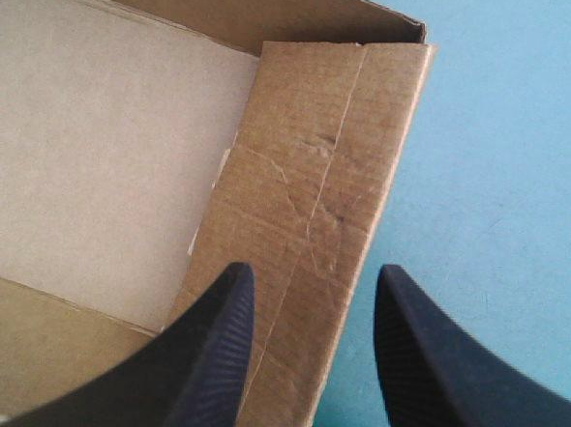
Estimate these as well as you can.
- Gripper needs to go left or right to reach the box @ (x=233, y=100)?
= left
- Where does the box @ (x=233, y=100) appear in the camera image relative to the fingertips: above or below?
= above
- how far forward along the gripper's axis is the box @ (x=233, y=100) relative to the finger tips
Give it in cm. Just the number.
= 17.6
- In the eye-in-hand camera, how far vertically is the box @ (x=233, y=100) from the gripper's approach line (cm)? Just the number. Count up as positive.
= 1.3
